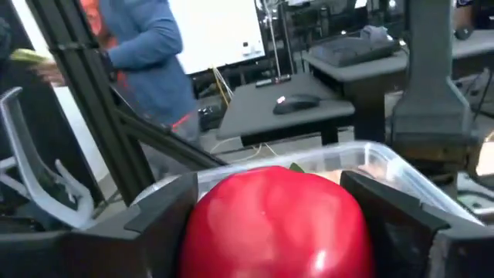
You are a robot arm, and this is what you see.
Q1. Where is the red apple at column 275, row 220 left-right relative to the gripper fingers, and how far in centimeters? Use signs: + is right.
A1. -0.3

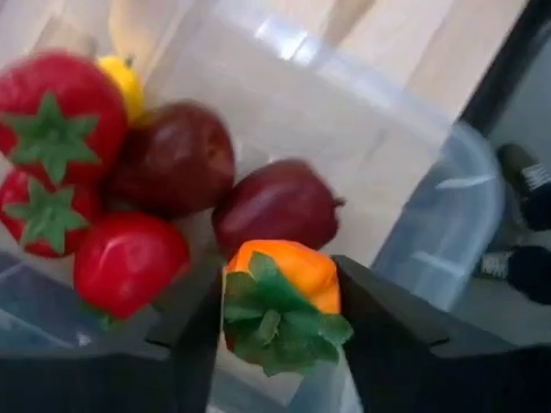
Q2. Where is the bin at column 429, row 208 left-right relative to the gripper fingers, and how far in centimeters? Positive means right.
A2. +14.8

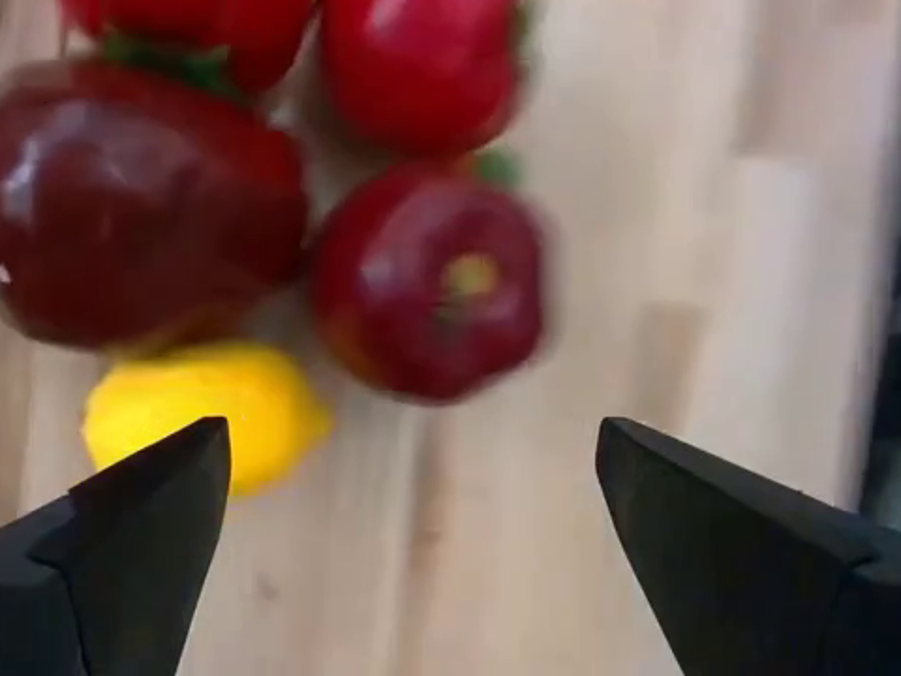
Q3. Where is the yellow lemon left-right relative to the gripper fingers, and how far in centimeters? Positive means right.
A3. -6.1

